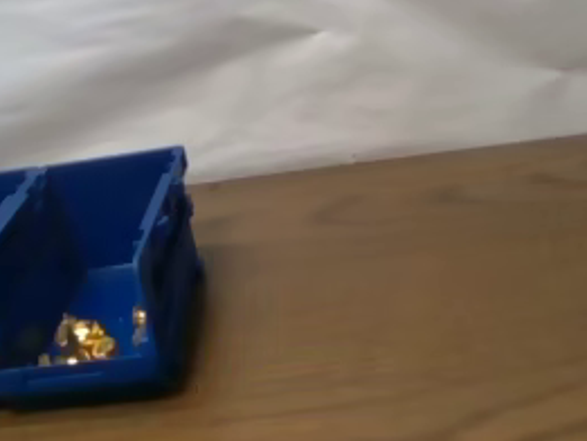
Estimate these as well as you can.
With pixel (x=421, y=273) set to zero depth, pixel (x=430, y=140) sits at 6 inches.
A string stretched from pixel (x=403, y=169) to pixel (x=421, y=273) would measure 6 inches.
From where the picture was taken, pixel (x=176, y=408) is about 15 inches away.
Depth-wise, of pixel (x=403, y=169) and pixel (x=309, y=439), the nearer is pixel (x=309, y=439).
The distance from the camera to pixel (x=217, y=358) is 16 inches.
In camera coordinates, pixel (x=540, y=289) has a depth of 17 inches.
